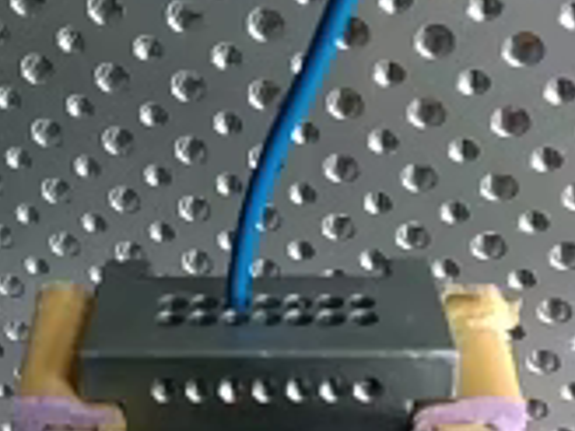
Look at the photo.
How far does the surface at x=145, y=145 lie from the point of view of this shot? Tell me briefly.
The camera depth at the surface at x=145, y=145 is 27.9 cm.
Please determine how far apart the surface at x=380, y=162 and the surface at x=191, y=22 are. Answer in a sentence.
The distance separating the surface at x=380, y=162 and the surface at x=191, y=22 is roughly 6.0 cm.
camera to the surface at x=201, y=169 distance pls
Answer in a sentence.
Looking through the camera, the surface at x=201, y=169 is about 28.1 cm away.
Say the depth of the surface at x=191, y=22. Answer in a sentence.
The surface at x=191, y=22 lies at roughly 25.6 cm from the camera.
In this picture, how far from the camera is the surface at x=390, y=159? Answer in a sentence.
From the lens, the surface at x=390, y=159 is about 26.8 cm away.
